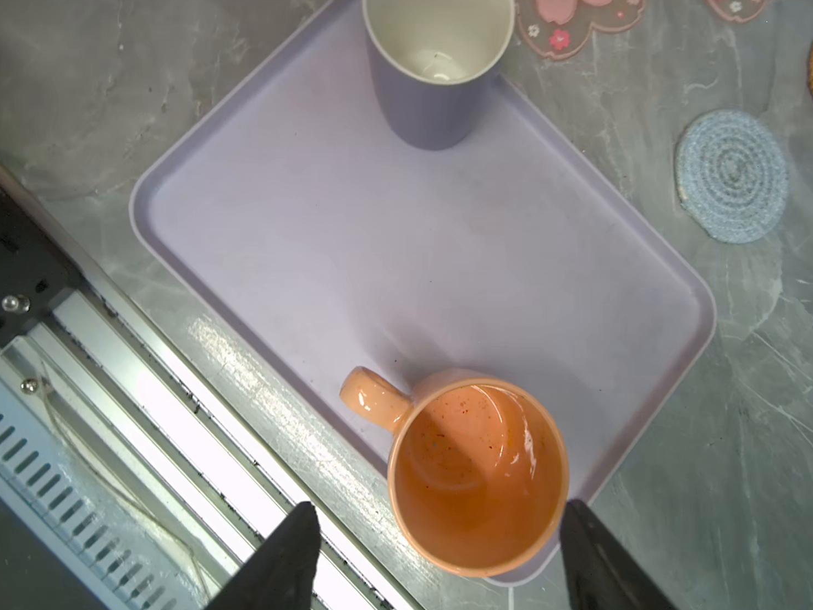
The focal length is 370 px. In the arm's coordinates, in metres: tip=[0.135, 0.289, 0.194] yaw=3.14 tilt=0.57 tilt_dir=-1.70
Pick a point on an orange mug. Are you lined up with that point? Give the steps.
Orange mug: at (478, 461)
Spot straight below the gripper: (416, 405)
Offset right in the image ≈ 0.044 m
Offset up in the image ≈ -0.037 m
Image right, in the arm's axes = (cos(yaw), sin(yaw)) = (cos(3.14), sin(3.14)) = (-1.000, 0.002)
Image up, in the arm's axes = (-sin(yaw), cos(yaw)) = (-0.002, -1.000)
Move = offset right · image right + offset up · image up = 0.044 · (-1.000, 0.002) + (-0.037) · (-0.002, -1.000) = (-0.044, 0.037) m
Target = tip + move = (0.135, 0.289) + (-0.044, 0.037) = (0.091, 0.326) m
Length of the move = √((-0.044)² + 0.037²) = 0.057 m
Lined up (within 0.02 m)? 0.057 ≥ 0.02, so no
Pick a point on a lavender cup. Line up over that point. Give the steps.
Lavender cup: at (427, 92)
Spot straight below the gripper: (416, 405)
Offset right in the image ≈ 0.004 m
Offset up in the image ≈ 0.173 m
Image right, in the arm's axes = (cos(yaw), sin(yaw)) = (cos(3.14), sin(3.14)) = (-1.000, 0.002)
Image up, in the arm's axes = (-sin(yaw), cos(yaw)) = (-0.002, -1.000)
Move = offset right · image right + offset up · image up = 0.004 · (-1.000, 0.002) + 0.173 · (-0.002, -1.000) = (-0.004, -0.173) m
Target = tip + move = (0.135, 0.289) + (-0.004, -0.173) = (0.131, 0.116) m
Length of the move = √((-0.004)² + (-0.173)²) = 0.173 m
Already lined up (within 0.02 m)? 0.173 ≥ 0.02, so no
